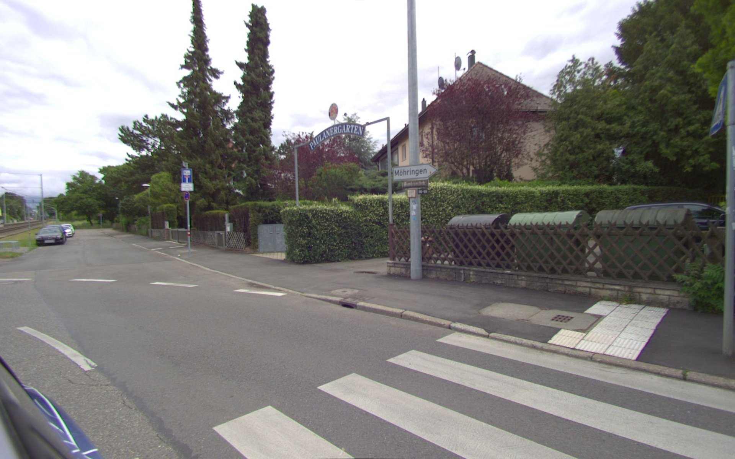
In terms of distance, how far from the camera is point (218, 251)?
63.5 ft

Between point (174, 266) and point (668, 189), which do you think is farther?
point (668, 189)

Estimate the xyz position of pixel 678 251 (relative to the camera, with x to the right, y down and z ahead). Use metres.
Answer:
(4.64, 0.33, 5.59)

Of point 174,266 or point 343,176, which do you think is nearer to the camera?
point 174,266

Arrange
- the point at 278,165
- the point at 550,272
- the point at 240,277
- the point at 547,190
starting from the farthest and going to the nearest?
1. the point at 278,165
2. the point at 547,190
3. the point at 240,277
4. the point at 550,272

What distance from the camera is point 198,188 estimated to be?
23.5 metres

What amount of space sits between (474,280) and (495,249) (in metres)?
0.79

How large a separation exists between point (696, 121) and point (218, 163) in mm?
23803

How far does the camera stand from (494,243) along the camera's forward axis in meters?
8.24

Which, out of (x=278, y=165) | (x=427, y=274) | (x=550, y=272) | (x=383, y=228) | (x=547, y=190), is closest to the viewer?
(x=550, y=272)

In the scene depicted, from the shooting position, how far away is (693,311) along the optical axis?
5.31 meters

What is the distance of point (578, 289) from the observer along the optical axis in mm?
6508

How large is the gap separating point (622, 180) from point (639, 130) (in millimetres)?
2122

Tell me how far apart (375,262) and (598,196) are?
33.5 ft

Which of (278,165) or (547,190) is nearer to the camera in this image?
(547,190)

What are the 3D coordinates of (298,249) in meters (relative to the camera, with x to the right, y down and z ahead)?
(-2.17, 0.72, 13.07)

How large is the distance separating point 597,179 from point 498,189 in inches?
234

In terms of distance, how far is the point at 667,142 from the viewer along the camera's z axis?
1672cm

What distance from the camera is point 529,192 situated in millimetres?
14754

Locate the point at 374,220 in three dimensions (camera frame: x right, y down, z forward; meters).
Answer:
(0.44, -0.27, 13.62)

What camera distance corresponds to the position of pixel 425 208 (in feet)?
45.5

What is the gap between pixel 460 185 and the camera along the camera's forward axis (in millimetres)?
14142

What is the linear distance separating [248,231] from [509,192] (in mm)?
11450
